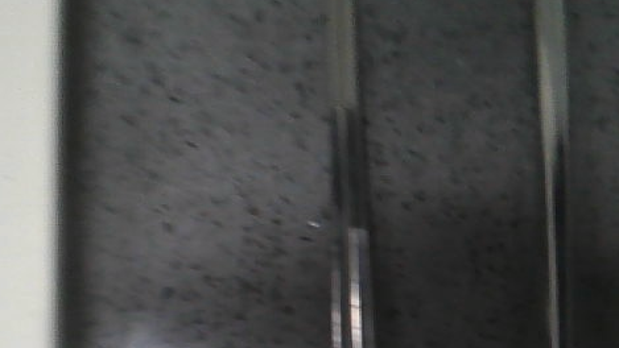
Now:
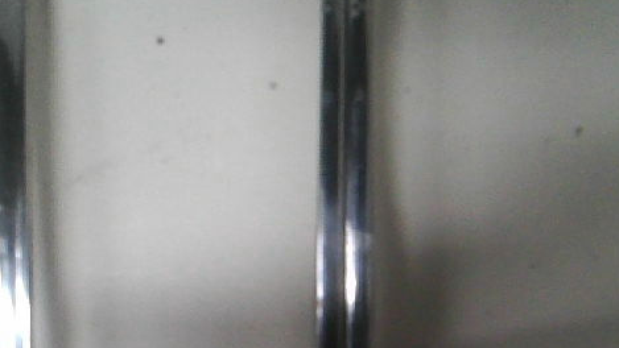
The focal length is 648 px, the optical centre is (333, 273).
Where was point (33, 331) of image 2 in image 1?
out of view
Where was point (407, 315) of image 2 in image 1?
out of view
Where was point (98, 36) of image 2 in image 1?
out of view
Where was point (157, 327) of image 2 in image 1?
out of view
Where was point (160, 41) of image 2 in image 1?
out of view
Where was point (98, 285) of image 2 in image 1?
out of view
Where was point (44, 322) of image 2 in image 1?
out of view
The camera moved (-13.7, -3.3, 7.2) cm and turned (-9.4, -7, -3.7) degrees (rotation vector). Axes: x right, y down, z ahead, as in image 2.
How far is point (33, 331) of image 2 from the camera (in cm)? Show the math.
Same point in image 1: out of view, so can't triangulate
Depth by eye ≈ 13.6 cm
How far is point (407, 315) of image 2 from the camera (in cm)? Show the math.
Same point in image 1: out of view, so can't triangulate
Depth by eye ≈ 12.7 cm
